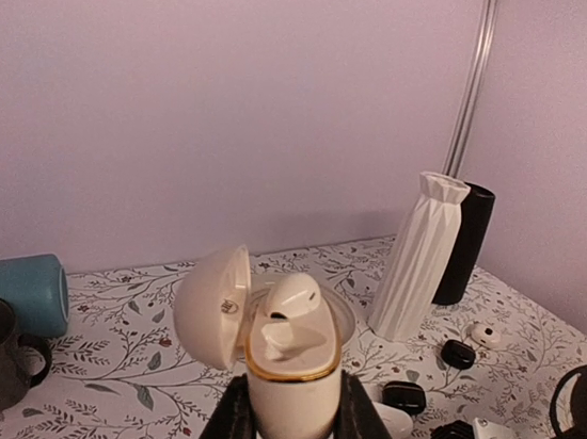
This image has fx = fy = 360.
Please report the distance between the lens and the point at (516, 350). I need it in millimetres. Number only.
509
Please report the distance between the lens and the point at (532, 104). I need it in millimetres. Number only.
694
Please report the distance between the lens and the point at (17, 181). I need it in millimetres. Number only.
389
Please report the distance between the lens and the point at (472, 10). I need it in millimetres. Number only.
711
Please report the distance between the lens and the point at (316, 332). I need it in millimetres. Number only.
82
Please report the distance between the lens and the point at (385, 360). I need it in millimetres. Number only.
459
